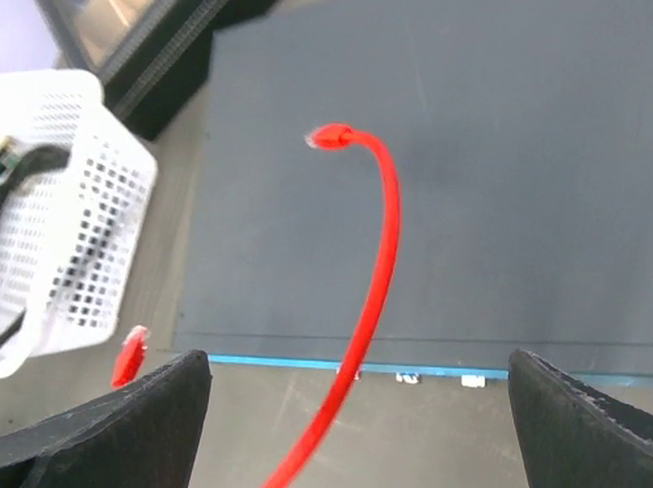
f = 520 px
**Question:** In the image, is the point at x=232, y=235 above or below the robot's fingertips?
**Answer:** above

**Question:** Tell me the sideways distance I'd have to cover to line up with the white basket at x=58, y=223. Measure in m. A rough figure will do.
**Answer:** 0.24 metres to the left

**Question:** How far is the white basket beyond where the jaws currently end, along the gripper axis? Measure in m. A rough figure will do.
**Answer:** ~0.22 metres

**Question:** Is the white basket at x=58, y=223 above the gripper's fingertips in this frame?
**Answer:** yes

